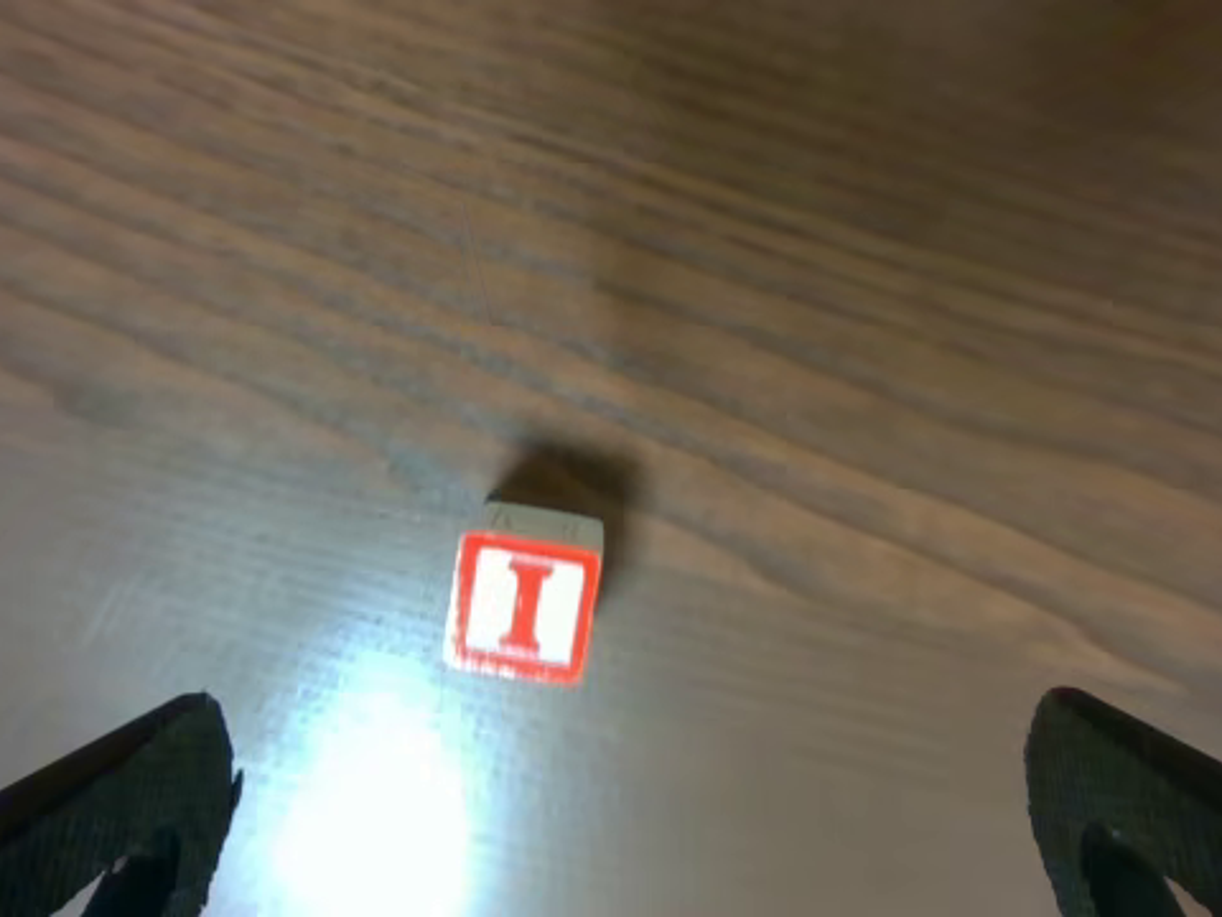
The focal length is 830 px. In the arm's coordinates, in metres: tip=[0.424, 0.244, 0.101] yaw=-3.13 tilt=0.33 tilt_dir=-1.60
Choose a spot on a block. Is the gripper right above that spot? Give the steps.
Block: at (530, 559)
Going straight down, the gripper lands at: (611, 555)
Offset right in the image ~ -0.017 m
Offset up in the image ~ 0.005 m
Image right, in the arm's axes = (cos(yaw), sin(yaw)) = (cos(-3.13), sin(-3.13)) = (-1.000, -0.012)
Image up, in the arm's axes = (-sin(yaw), cos(yaw)) = (0.012, -1.000)
Move = offset right * image right + offset up * image up = -0.017 * (-1.000, -0.012) + 0.005 * (0.012, -1.000) = (0.017, -0.005) m
Target = tip + move = (0.424, 0.244) + (0.017, -0.005) = (0.441, 0.239) m
Length of the move = sqrt(0.017**2 + (-0.005)**2) = 0.018 m
Lined up (within 0.02 m)? 0.018 < 0.02, so yes
